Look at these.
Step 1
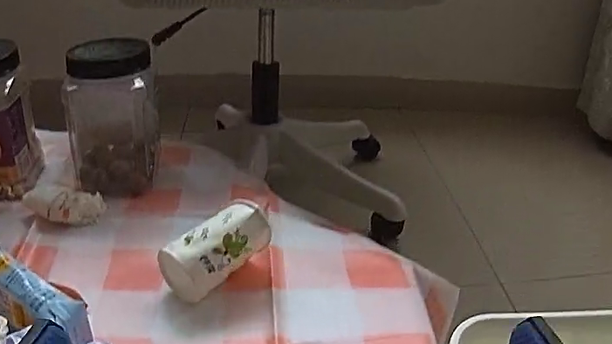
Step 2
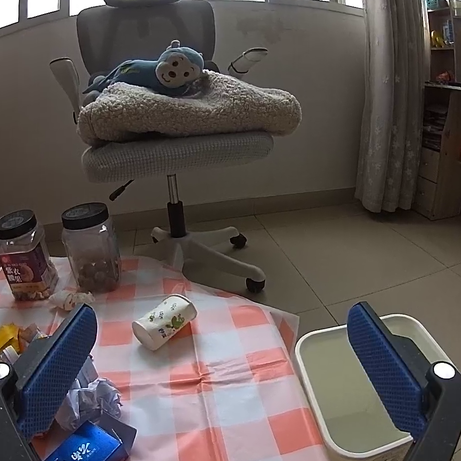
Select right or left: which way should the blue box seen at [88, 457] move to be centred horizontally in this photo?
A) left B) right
B
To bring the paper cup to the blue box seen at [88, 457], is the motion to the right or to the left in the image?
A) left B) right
A
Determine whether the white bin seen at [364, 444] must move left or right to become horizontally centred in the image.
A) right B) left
B
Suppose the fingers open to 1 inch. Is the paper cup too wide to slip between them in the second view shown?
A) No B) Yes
B
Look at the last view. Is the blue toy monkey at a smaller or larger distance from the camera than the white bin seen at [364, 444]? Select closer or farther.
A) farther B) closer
A
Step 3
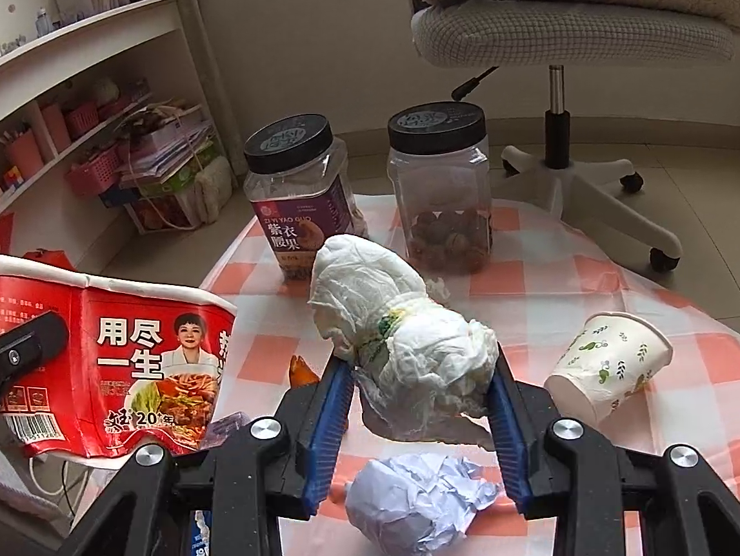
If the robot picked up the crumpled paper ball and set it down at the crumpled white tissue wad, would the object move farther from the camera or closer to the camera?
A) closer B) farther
A
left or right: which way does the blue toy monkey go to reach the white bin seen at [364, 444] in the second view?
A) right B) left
A
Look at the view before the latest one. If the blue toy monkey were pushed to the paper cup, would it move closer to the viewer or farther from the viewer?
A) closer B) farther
A
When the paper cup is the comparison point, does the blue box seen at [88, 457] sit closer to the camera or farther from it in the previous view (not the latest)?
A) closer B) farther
A
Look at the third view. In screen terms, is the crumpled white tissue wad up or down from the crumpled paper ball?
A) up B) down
A
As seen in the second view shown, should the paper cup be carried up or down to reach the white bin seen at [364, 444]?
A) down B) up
A
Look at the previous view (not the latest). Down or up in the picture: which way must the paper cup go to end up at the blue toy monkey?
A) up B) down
A
